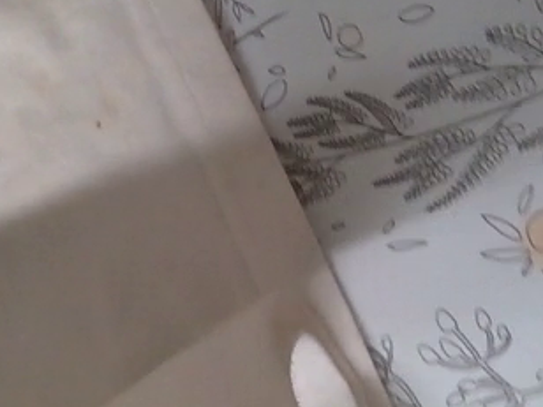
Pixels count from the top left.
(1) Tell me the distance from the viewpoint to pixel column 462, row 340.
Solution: 17.4cm.
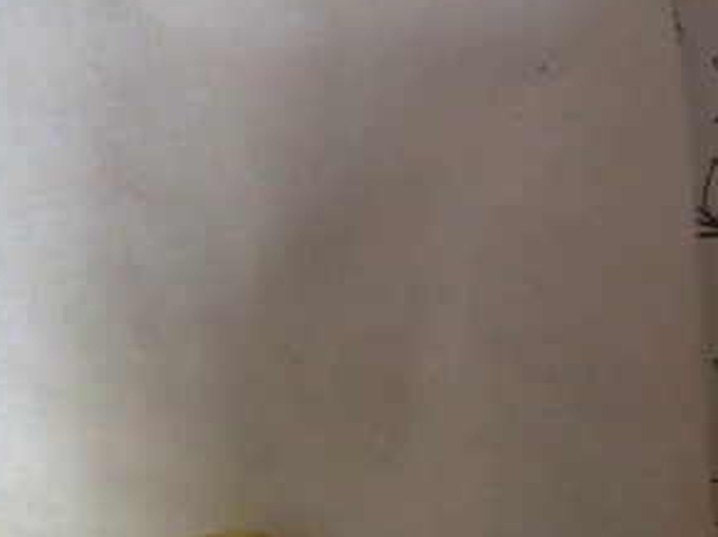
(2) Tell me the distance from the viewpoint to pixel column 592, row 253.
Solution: 8.7cm.
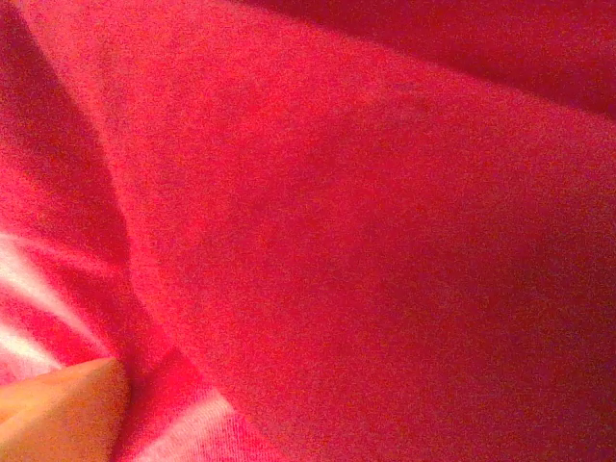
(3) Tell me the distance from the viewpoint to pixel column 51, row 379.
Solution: 7.8cm.
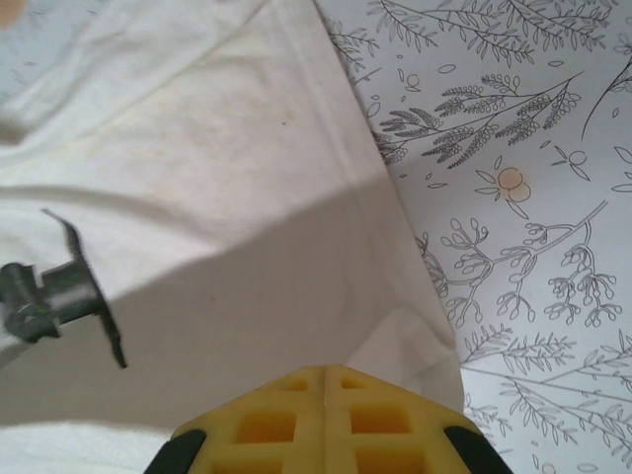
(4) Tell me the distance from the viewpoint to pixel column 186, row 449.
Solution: 5.8cm.
